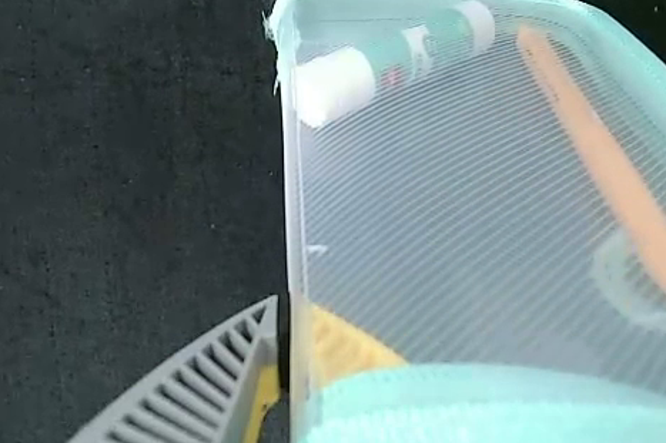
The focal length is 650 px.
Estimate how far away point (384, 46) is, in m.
0.251
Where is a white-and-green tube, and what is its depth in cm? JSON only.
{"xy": [392, 59], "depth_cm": 25.0}
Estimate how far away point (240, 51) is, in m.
0.270
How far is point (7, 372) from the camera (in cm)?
29.1
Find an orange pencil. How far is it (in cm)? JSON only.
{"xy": [613, 173], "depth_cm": 20.9}
